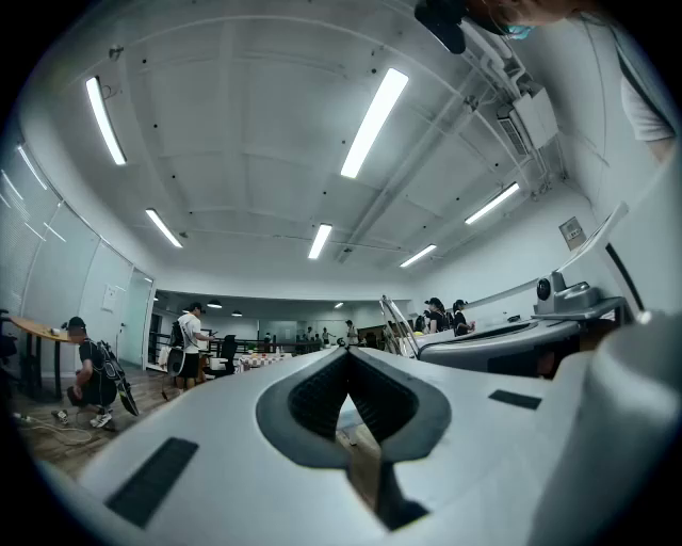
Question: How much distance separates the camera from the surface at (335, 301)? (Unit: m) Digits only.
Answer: 4.46

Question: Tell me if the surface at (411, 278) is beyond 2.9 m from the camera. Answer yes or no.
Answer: yes

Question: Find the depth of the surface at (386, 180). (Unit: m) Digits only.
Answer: 2.50

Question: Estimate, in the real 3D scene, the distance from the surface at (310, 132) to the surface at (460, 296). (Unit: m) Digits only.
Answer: 5.03

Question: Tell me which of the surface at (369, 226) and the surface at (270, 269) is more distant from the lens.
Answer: surface at (270, 269)

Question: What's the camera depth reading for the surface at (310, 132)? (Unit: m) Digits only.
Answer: 1.78

